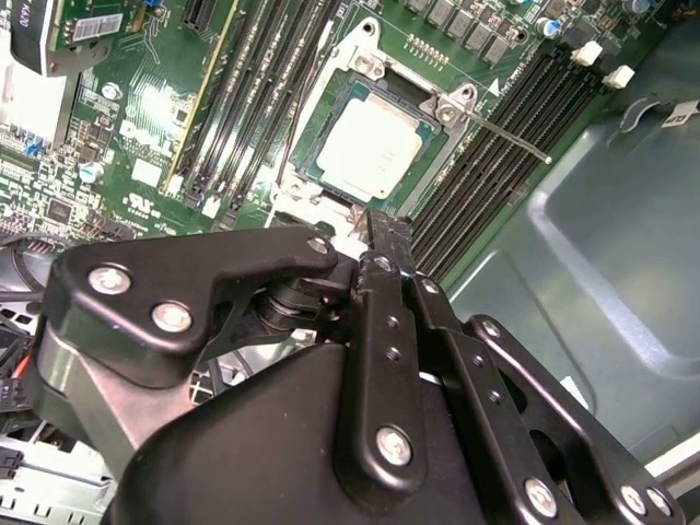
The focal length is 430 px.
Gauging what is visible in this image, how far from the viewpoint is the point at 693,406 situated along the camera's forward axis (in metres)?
0.126

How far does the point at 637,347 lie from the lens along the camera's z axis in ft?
0.491

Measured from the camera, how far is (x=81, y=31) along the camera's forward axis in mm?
139

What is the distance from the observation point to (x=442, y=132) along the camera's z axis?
0.716 ft

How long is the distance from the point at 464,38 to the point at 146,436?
7.85 inches

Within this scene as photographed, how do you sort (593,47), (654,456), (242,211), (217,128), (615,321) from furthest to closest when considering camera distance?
(242,211)
(217,128)
(593,47)
(615,321)
(654,456)

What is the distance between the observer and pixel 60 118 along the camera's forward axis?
7.97 inches

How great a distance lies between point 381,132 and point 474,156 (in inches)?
2.01

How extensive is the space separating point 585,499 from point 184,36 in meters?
0.218

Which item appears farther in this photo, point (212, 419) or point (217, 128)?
point (217, 128)

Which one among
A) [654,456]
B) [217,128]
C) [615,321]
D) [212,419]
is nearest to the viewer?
[212,419]

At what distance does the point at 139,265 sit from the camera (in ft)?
0.251

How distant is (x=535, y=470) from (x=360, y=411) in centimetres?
3.1

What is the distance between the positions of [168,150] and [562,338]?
20.6cm

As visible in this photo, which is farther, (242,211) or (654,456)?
(242,211)

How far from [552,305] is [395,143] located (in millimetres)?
105

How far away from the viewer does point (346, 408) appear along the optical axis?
0.233 feet

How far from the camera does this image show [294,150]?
220 millimetres

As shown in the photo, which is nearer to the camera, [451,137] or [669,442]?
[669,442]

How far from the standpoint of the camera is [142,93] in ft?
0.672

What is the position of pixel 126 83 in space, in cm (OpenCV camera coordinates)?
(-10.5, -8.3, 20.2)

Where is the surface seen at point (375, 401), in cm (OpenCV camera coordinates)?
(0.4, 2.3, 7.0)

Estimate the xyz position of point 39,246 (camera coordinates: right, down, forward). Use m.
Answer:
(-0.178, -0.008, 0.247)
